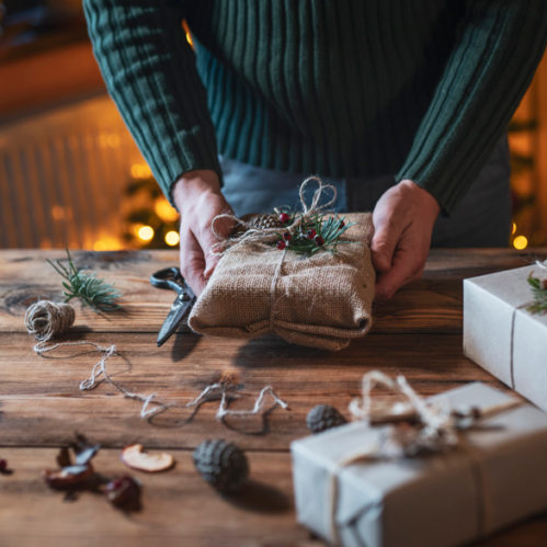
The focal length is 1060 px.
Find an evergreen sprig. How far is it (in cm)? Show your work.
Position in the image: (312, 234)
Opposite edges: (278, 236), (353, 225)
Size in pixels = √((353 - 278)² + (236 - 225)²) = 76 px
Actual size ≈ 9.4 cm
Distance = focal length · actual size / size in pixels = 1060 · 9.4 / 76 = 131.1 cm
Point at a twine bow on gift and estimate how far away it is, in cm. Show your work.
Position in the image: (276, 230)
Opposite edges: (218, 253), (330, 184)
Size in pixels = √((330 - 218)² + (253 - 184)²) = 132 px
Actual size ≈ 16.6 cm
Distance = focal length · actual size / size in pixels = 1060 · 16.6 / 132 = 133.3 cm
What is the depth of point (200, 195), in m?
1.423
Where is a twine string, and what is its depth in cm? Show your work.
Position in the image: (63, 320)
Opposite edges: (25, 322), (286, 408)
Size in pixels = √((286 - 25)² + (408 - 322)²) = 275 px
Actual size ≈ 34.2 cm
Distance = focal length · actual size / size in pixels = 1060 · 34.2 / 275 = 131.8 cm
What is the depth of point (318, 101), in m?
1.559
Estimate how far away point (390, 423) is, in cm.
98.6
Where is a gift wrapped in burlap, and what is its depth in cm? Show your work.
Position in the image: (292, 292)
Opposite edges: (193, 309), (373, 278)
Size in pixels = √((373 - 193)² + (309 - 278)²) = 183 px
Actual size ≈ 21.3 cm
Distance = focal length · actual size / size in pixels = 1060 · 21.3 / 183 = 123.4 cm
